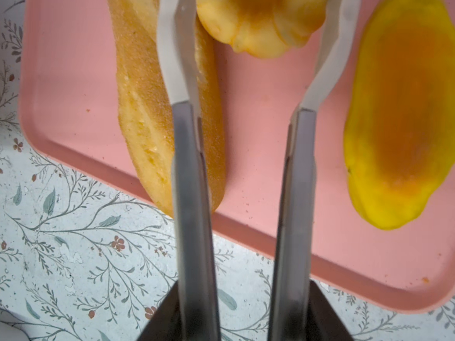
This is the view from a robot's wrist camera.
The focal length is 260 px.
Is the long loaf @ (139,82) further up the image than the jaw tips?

Yes

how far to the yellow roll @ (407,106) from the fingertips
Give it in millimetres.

118 millimetres

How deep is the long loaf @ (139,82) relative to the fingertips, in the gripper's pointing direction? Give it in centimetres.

9.8 centimetres

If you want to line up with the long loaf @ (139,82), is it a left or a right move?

Left

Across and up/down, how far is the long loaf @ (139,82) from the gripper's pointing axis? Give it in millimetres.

64 millimetres left, 49 millimetres up

